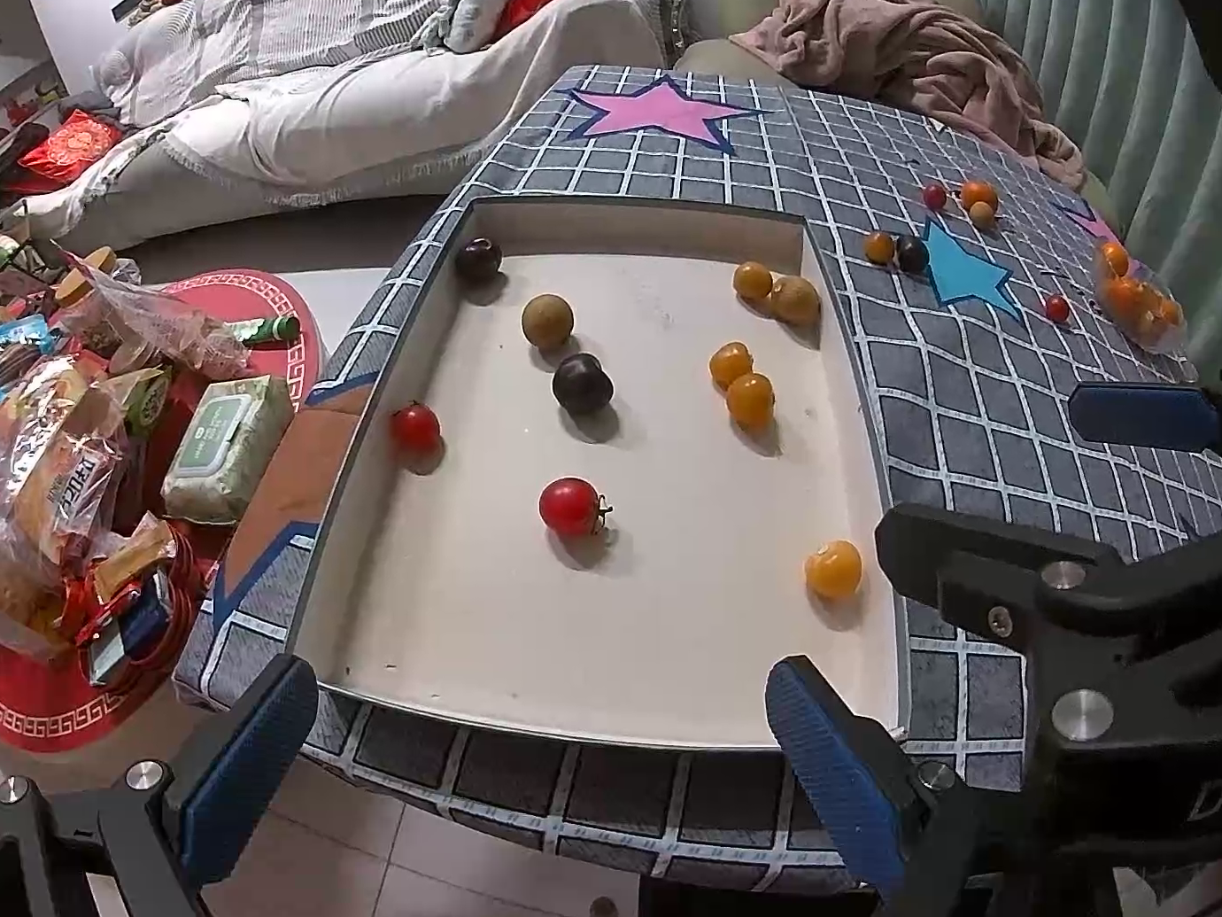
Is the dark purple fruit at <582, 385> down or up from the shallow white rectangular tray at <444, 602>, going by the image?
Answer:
up
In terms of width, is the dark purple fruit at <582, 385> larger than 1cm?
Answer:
yes
